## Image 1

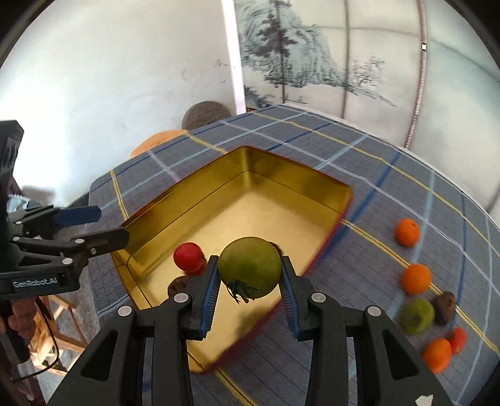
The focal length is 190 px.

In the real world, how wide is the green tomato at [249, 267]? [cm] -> 3.6
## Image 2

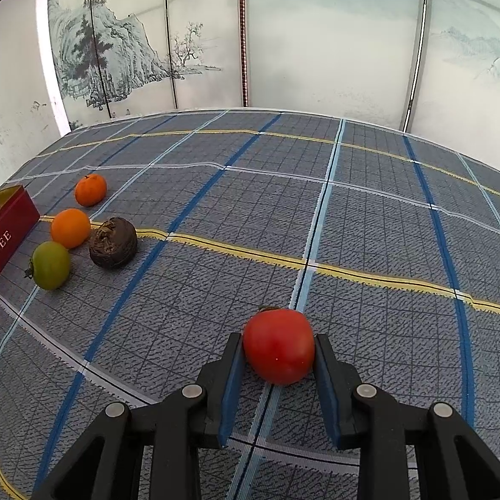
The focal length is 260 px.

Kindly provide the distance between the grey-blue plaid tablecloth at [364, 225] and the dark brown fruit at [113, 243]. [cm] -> 18.2
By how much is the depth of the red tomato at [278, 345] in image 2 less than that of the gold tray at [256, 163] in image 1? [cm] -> 17.9
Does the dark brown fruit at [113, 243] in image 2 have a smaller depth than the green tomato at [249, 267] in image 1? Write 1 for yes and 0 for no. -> 0
